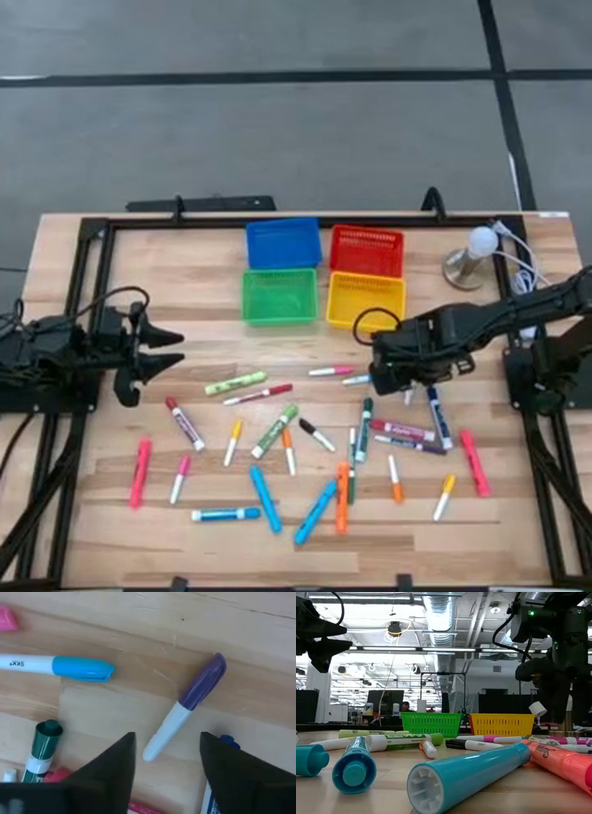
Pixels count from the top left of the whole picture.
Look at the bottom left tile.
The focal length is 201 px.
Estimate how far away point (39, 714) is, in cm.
15.0
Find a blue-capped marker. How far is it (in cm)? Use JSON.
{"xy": [52, 665], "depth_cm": 12.6}
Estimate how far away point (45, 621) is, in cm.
12.7
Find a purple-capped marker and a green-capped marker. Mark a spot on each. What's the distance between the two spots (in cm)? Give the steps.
Purple-capped marker: pixel (188, 705), depth ≈ 12.8 cm
Green-capped marker: pixel (42, 748), depth ≈ 14.2 cm
Gap across the image ≈ 10.6 cm
Depth gap = 14.2 - 12.8 = 1.4 cm
Total distance = sqrt(gap across the image^2 + depth gap^2) = sqrt(10.6^2 + 1.4^2) = 10.7 cm
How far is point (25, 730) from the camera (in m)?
0.156
